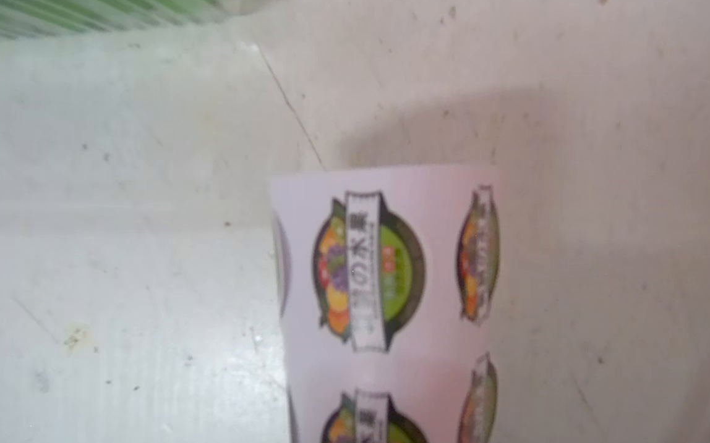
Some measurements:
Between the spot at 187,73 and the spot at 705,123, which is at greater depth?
the spot at 187,73
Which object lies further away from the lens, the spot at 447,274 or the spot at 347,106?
the spot at 347,106
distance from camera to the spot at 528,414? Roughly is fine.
10 cm
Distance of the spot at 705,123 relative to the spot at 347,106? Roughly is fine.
8 cm
